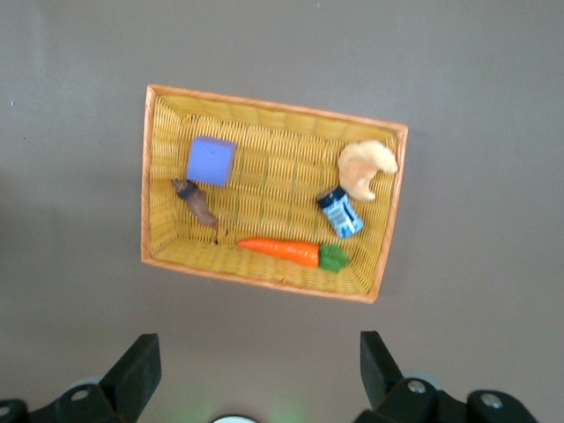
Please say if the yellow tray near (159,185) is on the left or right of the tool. Left
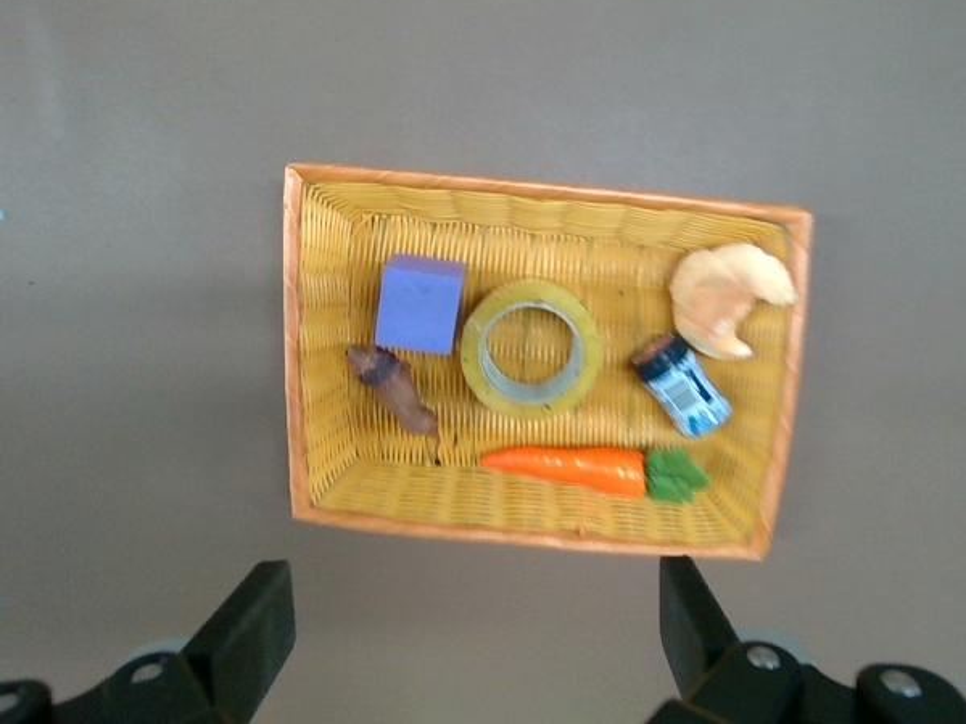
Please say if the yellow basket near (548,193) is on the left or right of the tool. Right
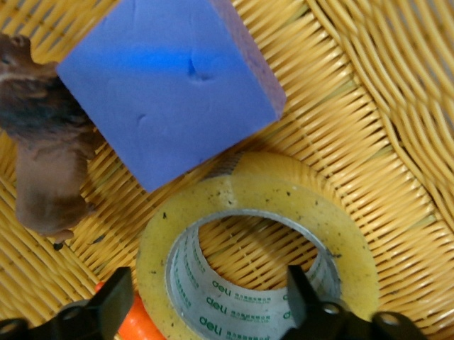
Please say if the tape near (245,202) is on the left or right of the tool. Right
